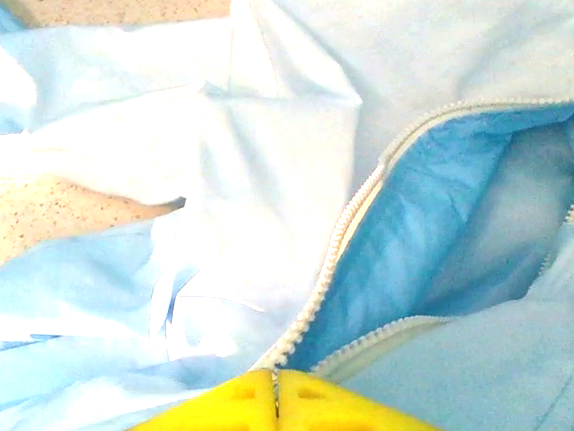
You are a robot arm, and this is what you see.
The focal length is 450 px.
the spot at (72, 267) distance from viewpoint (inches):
10.1
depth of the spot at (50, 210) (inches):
12.3
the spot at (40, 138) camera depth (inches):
11.4
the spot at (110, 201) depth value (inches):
12.2
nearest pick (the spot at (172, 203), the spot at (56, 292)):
spot at (56, 292)
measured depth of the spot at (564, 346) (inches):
6.1
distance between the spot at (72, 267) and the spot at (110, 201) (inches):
2.7
